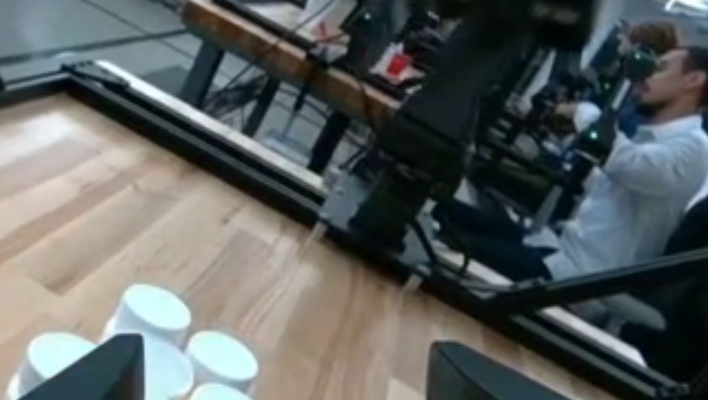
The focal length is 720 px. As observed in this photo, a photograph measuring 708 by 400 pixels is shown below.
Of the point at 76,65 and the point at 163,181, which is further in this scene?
the point at 76,65

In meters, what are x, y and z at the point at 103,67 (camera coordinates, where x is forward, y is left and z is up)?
(0.811, 0.291, 0.154)

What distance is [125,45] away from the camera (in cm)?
421.8

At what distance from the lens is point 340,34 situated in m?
1.949

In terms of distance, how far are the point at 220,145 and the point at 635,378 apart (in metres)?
0.499

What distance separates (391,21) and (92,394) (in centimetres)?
44.9

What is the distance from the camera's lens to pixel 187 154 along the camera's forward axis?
2.466ft

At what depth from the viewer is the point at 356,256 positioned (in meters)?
0.744

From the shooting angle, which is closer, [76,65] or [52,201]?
[52,201]

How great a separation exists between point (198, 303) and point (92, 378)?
43.2cm

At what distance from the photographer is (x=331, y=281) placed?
0.661 m

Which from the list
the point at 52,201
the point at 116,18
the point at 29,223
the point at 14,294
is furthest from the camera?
the point at 116,18

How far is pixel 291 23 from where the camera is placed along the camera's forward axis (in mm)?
1951

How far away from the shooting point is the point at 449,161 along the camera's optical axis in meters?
0.702

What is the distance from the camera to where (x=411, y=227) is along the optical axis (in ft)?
2.552

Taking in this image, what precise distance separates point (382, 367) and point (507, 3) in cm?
27.4

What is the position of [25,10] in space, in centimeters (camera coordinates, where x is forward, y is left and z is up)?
(394.9, 187.9, 109.7)

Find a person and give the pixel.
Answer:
[649, 158]
